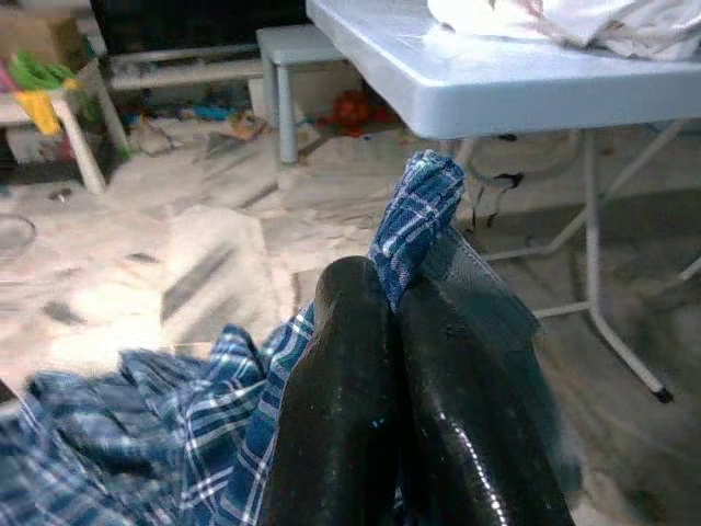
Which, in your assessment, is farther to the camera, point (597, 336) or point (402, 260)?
point (597, 336)

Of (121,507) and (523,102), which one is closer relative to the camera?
(121,507)

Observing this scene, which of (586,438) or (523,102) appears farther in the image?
(586,438)

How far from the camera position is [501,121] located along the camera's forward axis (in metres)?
0.383

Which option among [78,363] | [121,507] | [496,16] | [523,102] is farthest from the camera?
[78,363]

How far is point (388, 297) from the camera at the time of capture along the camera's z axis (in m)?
0.078

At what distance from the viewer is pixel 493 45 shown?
0.462 meters

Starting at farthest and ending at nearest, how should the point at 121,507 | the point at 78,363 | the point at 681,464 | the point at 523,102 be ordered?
1. the point at 78,363
2. the point at 681,464
3. the point at 523,102
4. the point at 121,507

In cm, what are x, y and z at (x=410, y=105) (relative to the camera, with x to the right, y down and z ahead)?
(4.9, -13.5, 38.5)

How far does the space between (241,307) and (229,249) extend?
10.62 inches

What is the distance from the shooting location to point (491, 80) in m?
0.363

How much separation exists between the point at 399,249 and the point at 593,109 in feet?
1.296

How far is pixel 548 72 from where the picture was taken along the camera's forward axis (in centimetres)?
38.1

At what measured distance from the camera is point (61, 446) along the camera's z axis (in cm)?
18.9

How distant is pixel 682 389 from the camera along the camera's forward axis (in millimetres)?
976

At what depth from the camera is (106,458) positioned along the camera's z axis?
0.591ft

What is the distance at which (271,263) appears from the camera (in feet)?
4.345

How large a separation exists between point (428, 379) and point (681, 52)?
49.6cm

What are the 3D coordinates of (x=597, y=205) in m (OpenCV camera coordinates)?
(0.516, -0.119, 0.937)

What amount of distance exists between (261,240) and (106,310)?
0.477 metres

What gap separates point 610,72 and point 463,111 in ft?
0.447

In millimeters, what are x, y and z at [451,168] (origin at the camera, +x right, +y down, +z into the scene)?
(19, -18, 88)

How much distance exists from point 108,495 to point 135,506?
1.6cm
